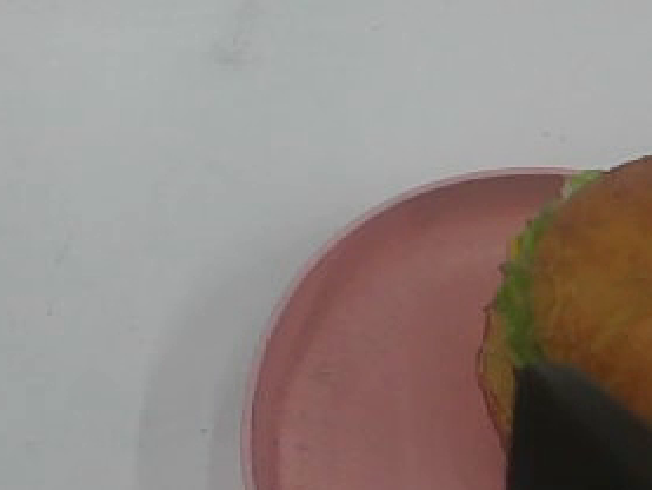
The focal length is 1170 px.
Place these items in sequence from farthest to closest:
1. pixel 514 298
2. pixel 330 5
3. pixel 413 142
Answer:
pixel 330 5
pixel 413 142
pixel 514 298

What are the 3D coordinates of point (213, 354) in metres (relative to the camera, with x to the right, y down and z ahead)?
(-0.039, 0.038, 0.409)

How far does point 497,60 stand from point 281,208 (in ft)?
0.409

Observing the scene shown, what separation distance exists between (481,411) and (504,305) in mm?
40

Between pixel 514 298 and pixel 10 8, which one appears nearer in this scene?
pixel 514 298

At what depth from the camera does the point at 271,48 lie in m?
0.505

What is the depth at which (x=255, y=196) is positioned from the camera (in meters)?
0.453

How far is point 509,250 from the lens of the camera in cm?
38.3

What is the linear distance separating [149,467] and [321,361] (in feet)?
0.217

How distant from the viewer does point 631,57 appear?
0.512m

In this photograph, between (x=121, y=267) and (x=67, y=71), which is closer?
(x=121, y=267)

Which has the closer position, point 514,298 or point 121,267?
point 514,298

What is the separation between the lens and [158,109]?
0.479 meters

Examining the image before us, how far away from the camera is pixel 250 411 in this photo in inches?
14.58

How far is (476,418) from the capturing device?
39.4 cm

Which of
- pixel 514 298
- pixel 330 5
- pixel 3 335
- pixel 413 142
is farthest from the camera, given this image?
pixel 330 5

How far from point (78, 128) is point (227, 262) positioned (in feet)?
0.300

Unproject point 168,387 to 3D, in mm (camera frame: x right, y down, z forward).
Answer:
(-53, 48, 400)

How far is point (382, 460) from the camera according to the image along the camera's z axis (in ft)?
1.254

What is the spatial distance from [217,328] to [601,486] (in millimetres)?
316

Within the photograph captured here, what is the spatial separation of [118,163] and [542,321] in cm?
18.8

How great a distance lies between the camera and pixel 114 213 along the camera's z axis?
0.444 m

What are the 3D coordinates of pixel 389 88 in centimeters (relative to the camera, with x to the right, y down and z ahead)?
(2.7, -6.6, 49.4)
